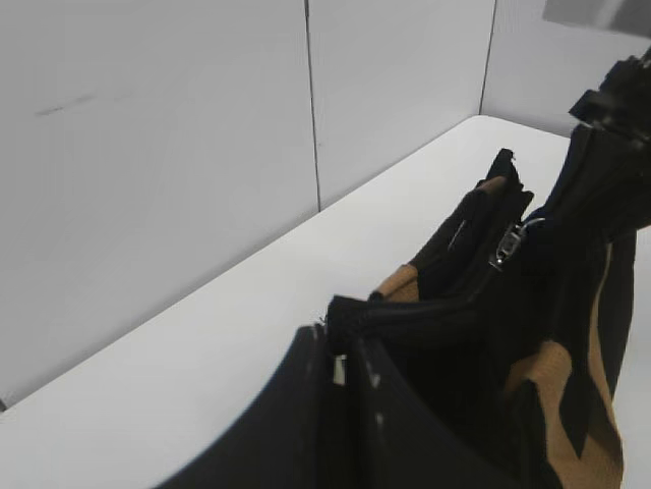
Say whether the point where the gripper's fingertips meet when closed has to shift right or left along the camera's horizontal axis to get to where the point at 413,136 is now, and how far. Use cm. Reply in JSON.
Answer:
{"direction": "right", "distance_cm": 12.5}

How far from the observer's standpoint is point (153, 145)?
436 millimetres

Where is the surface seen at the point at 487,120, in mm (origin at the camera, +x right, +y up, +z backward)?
(257, 177, -810)

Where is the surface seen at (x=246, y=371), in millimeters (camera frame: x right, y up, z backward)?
(-72, -124, -441)

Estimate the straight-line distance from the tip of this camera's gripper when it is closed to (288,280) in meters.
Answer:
0.41

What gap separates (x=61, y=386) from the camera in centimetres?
42.5

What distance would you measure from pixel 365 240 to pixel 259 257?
123 mm

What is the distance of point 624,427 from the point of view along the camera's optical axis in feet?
1.25

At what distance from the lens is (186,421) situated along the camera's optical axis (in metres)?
0.41

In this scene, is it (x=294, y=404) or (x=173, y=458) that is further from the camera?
(x=173, y=458)

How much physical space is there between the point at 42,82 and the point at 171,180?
14.0 cm

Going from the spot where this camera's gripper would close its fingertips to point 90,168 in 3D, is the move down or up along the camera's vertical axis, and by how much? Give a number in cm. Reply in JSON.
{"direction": "up", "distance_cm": 8.2}

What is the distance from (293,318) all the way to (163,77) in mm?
247

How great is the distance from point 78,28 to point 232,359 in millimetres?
289

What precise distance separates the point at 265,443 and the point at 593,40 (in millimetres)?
832

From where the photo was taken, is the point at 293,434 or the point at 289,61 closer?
the point at 293,434

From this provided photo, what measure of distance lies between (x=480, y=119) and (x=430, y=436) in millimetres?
803

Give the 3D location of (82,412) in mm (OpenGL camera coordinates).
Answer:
(-199, -147, -408)

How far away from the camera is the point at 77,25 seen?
0.35 m

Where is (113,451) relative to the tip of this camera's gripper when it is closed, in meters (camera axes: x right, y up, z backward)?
(-0.165, -0.135, -0.262)

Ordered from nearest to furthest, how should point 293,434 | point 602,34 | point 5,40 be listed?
point 293,434 < point 5,40 < point 602,34

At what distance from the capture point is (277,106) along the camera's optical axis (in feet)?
1.73

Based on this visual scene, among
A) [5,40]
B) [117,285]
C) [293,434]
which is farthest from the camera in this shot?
[117,285]

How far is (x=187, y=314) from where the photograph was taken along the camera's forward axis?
0.50 m

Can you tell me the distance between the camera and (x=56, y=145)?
375 mm

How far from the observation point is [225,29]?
445mm

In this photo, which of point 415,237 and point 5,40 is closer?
point 5,40
